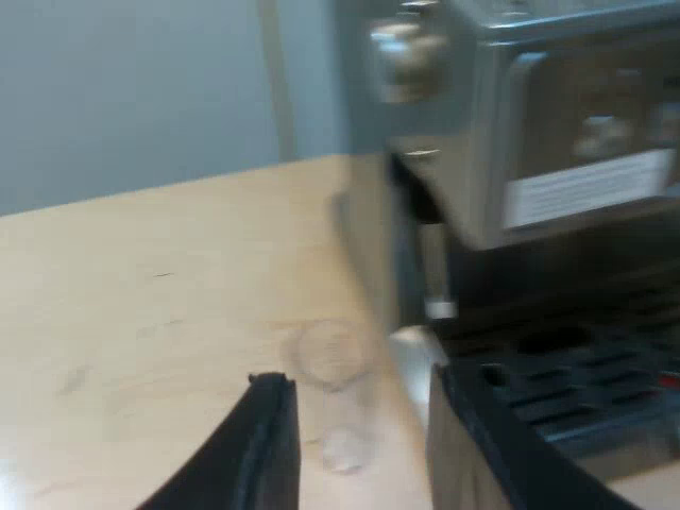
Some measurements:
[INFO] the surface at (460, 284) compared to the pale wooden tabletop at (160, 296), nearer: The surface at (460, 284).
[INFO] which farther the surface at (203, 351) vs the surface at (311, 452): The surface at (203, 351).
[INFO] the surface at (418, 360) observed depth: 46 cm.
